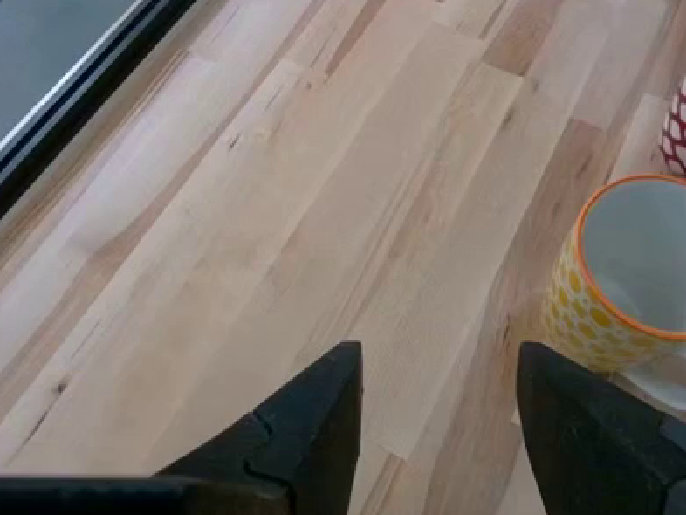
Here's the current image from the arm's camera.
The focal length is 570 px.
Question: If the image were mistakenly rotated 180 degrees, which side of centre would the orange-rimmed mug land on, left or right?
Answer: left

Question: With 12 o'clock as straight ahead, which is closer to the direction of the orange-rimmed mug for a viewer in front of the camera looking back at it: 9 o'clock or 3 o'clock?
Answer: 9 o'clock

